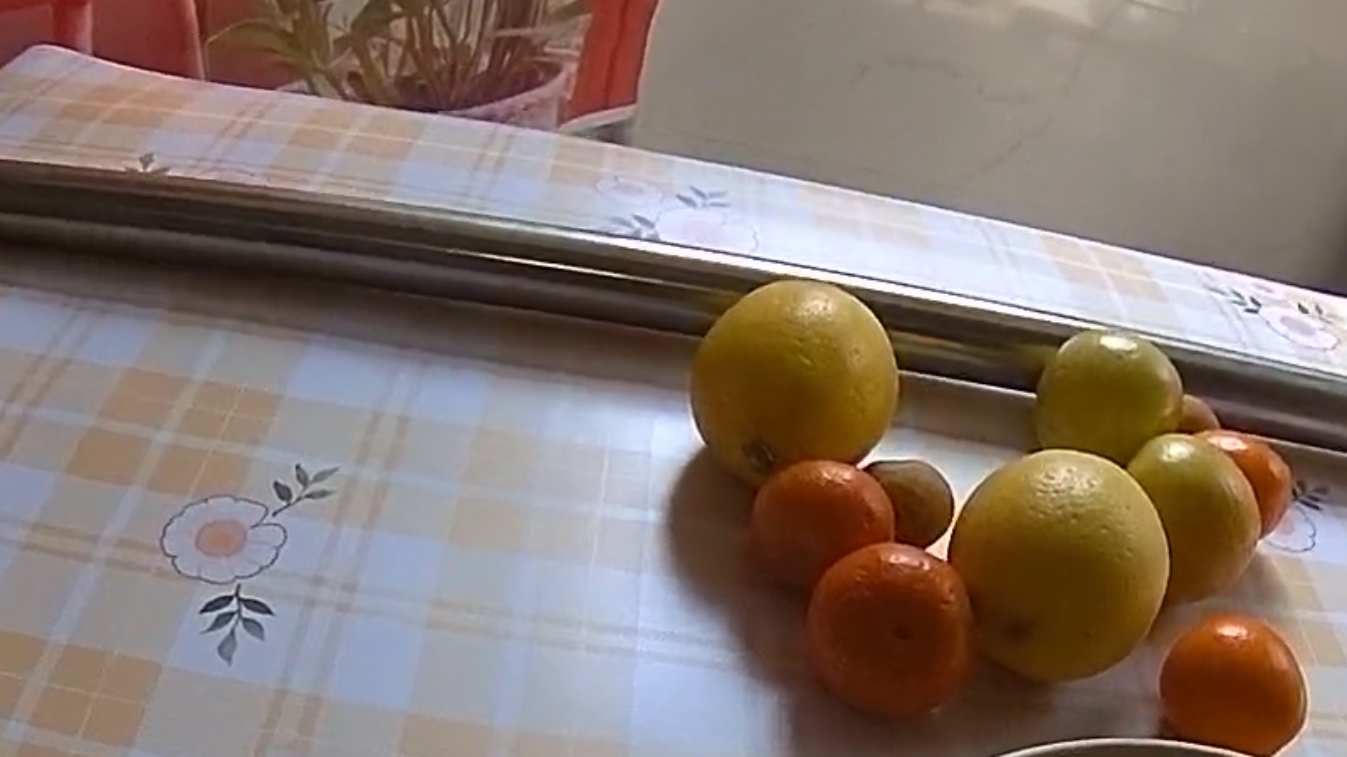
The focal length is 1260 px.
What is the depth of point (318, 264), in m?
0.376
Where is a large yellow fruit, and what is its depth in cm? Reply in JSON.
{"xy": [1060, 546], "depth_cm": 28.6}
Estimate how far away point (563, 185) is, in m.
0.476
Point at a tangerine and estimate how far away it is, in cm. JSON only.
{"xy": [892, 615], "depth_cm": 28.0}
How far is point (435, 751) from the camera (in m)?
0.260
